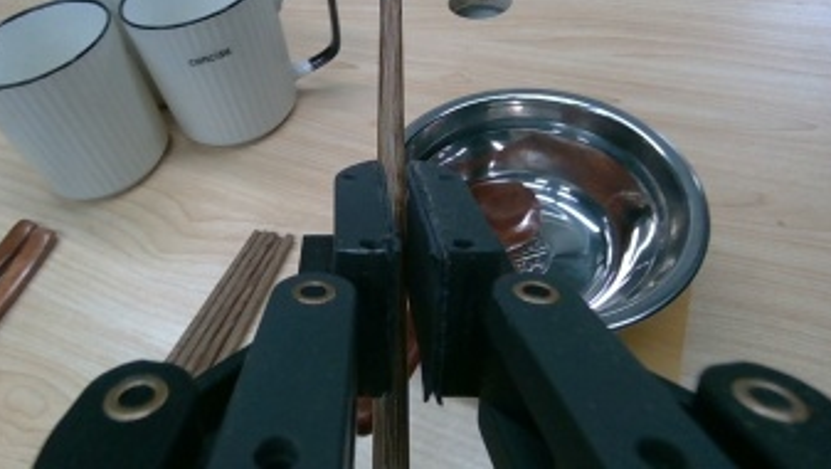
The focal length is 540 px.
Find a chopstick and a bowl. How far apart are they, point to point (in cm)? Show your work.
Chopstick: at (218, 329), depth ≈ 25.8 cm
Bowl: at (583, 183), depth ≈ 26.5 cm
Difference in the image plane ≈ 19.2 cm
Depth difference = 26.5 − 25.8 = 0.7 cm
Straight-line distance = √(difference in the image plane² + depth difference²) = √(19.2² + 0.7²) = 19.2 cm
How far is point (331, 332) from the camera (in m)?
0.062
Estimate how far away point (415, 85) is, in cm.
36.8
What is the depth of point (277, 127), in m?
0.361
